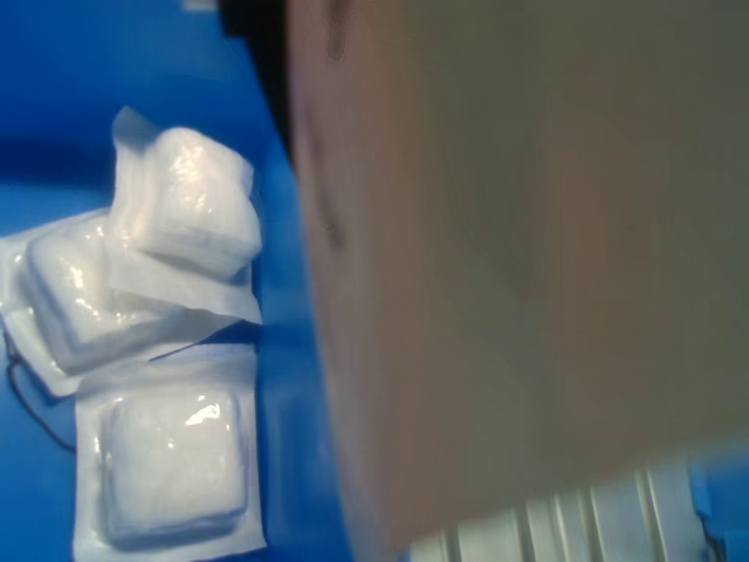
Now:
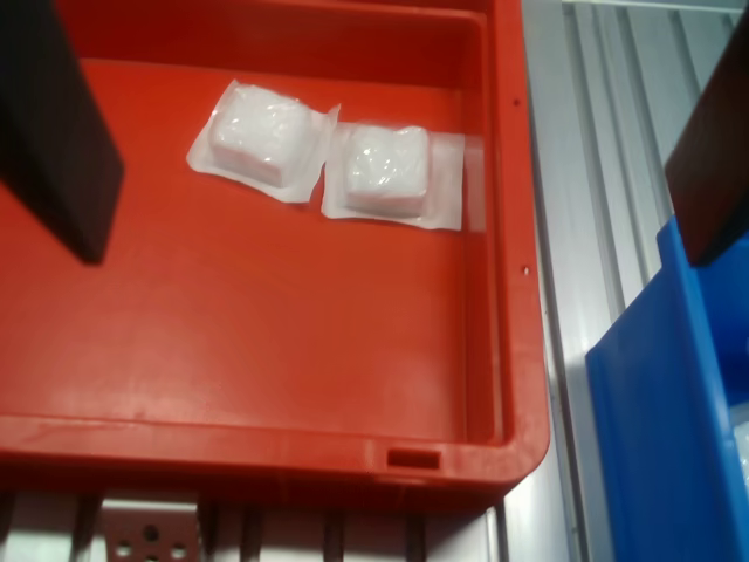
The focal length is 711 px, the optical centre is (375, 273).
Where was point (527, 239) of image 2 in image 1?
out of view
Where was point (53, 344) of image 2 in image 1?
out of view
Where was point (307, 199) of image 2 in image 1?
out of view
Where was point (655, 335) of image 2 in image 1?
out of view
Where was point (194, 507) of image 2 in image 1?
out of view
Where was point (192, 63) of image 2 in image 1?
out of view
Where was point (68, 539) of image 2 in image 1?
out of view
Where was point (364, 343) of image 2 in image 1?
out of view
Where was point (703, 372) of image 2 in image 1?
out of view
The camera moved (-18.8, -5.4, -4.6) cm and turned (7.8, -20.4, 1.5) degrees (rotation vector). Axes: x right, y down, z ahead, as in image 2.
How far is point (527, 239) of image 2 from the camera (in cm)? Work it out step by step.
Match in image 1: out of view, so can't triangulate
Depth: about 34.1 cm
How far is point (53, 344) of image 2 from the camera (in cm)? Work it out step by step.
Match in image 1: out of view, so can't triangulate
Depth: about 38.1 cm
